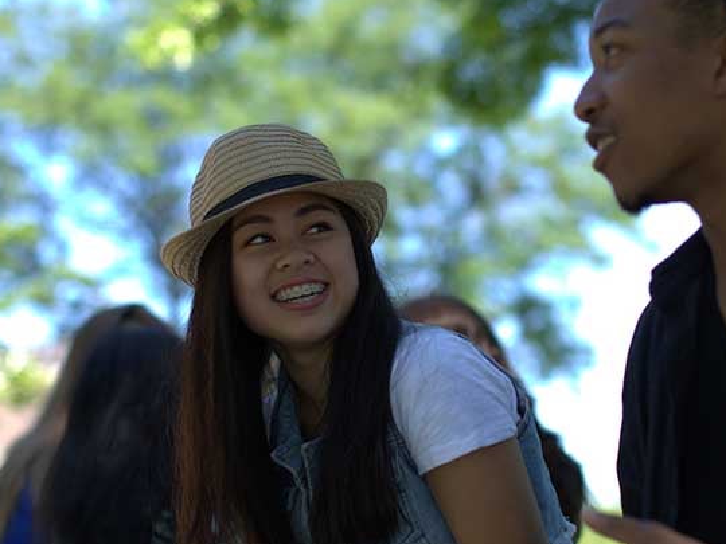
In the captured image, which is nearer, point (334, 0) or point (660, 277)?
point (660, 277)

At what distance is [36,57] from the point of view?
3115 centimetres

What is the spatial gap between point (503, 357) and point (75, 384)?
152cm

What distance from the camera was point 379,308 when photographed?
2777mm

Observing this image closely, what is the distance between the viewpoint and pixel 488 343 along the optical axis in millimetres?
4714

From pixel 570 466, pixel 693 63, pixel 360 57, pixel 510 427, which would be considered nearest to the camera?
pixel 693 63

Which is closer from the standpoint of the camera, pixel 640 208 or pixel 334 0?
pixel 640 208

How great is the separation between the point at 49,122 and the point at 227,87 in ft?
12.9

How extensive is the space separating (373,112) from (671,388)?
26284 mm

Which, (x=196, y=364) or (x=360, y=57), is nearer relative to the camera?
(x=196, y=364)

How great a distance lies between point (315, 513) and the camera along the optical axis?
2657 millimetres

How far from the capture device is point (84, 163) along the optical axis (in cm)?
3051

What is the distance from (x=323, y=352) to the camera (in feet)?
9.27

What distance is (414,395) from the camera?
254cm

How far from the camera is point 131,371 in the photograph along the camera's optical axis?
12.5 ft

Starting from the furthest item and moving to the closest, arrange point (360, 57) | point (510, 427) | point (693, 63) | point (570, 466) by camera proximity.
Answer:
point (360, 57) → point (570, 466) → point (510, 427) → point (693, 63)

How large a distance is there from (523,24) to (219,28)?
201 centimetres

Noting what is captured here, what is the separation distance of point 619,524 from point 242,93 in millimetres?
27574

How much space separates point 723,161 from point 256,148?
3.79 ft

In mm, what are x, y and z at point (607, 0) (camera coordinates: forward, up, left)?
(2053, 380, -342)

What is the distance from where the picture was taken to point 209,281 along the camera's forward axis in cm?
291

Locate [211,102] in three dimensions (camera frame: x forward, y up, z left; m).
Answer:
(29.11, 3.34, 2.98)

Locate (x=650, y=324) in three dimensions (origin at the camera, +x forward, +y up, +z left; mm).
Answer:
(2240, -81, -441)
